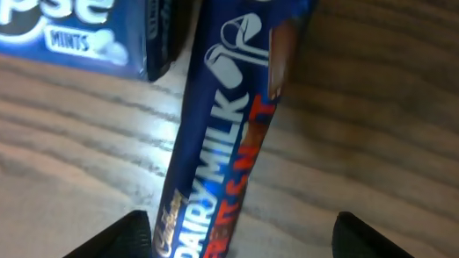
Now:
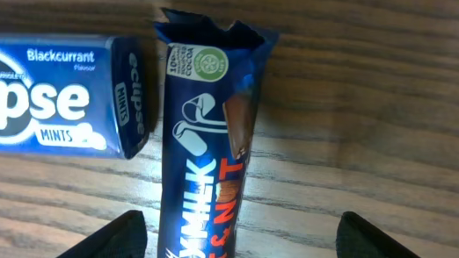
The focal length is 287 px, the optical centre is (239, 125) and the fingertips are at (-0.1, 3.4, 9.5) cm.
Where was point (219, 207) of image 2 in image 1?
[242, 150]
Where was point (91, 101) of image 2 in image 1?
[117, 2]
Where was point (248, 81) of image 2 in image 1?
[302, 7]
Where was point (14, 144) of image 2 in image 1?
[17, 46]
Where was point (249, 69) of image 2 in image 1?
out of view
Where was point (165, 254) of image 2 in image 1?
[173, 196]
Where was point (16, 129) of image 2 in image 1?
[22, 27]
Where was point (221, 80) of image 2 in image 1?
[273, 0]
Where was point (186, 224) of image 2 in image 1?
[202, 165]
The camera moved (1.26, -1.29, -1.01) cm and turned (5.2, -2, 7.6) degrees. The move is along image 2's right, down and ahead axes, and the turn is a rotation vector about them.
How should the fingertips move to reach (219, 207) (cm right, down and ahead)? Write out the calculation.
Match in image 1: (242, 150)
Lens distortion: small
Without the rotation = (242, 150) rotated by (-5.2, 2, -7.6) degrees = (257, 175)
Parallax in x = 257 − 219 = 38 px
Pixels from centre = 257 − 239 = 18 px
Depth = (focal length × move right − pixels from centre × move ahead) / parallax = (287 × 1.26 − 18 × (-1.01)) / 38 = (361.62 − (-18.18)) / 38 = 379.8 / 38 = 10.0 cm
Right of the camera = (x − centre x) × depth / focal length = (219 − 239) × 10.0 / 287 = -0.7 cm
Down from the camera = (y − centre y) × depth / focal length = (207 − 125) × 10.0 / 287 = 2.9 cm
Offset = (right, down, depth) − fingertips = (-0.7, 2.9, 10.0) − (-0.1, 3.4, 9.5) = (-0.6, -0.5, 0.5) cm
Is that point where the fingertips would close? maybe
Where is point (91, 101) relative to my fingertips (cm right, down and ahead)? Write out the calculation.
Match in image 1: (117, 2)
Lens distortion: small
Without the rotation = (117, 2) rotated by (-5.2, 2, -7.6) degrees = (119, 49)
Parallax in y = 49 − 101 = -52 px
Pixels from centre = 49 − 125 = -76 px
Depth = (focal length × move down − pixels from centre × move ahead) / parallax = (287 × (-1.29) − (-76) × (-1.01)) / (-52) = (-370.23 − 76.76) / (-52) = -446.99 / (-52) = 8.6 cm
Right of the camera = (x − centre x) × depth / focal length = (91 − 239) × 8.6 / 287 = -4.4 cm
Down from the camera = (y − centre y) × depth / focal length = (101 − 125) × 8.6 / 287 = -0.7 cm
Offset = (right, down, depth) − fingertips = (-4.4, -0.7, 8.6) − (-0.1, 3.4, 9.5) = (-4.3, -4.1, -0.9) cm
Is that point where the fingertips would close? no
